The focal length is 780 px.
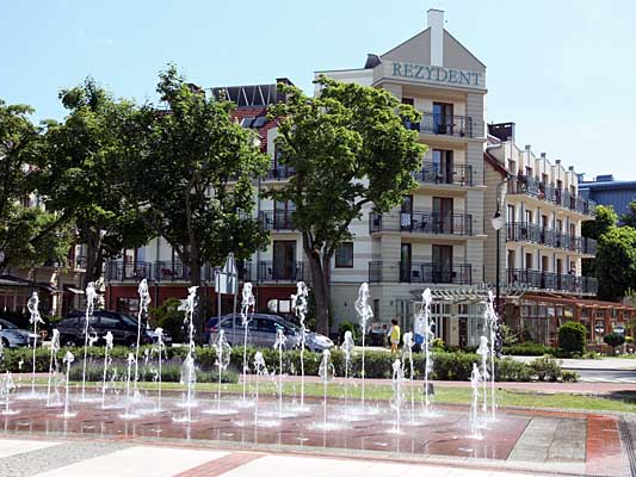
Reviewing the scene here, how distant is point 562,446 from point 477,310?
3282cm

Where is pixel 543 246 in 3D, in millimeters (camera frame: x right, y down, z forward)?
(15422, 530, 53749)

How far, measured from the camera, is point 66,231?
43.1 meters

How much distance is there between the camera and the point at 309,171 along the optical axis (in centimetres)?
3281

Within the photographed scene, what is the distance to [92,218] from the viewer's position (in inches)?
1460

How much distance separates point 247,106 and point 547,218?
76.3 feet

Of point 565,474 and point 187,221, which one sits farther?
point 187,221

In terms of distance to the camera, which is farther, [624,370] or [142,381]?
[624,370]

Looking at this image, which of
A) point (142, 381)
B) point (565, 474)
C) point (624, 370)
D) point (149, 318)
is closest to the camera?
point (565, 474)

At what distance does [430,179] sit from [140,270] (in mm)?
19515

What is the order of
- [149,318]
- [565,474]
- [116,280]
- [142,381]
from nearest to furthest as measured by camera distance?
[565,474] < [142,381] < [149,318] < [116,280]

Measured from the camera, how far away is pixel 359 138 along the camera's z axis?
32.1 m

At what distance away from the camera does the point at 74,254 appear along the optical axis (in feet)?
203

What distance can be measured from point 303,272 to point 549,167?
2255 cm

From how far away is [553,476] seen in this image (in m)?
8.79

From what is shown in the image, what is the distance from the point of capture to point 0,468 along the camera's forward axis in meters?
8.82

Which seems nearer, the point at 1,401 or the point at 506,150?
the point at 1,401

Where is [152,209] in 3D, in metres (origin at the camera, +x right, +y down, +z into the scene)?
(-6.95, -1.22, 32.75)

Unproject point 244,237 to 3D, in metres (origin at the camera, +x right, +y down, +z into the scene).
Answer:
(-3.02, -0.02, 31.96)

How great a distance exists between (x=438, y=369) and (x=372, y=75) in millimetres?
27291

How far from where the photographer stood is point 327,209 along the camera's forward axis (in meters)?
32.5

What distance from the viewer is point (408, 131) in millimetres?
33478

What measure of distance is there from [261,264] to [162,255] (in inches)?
285
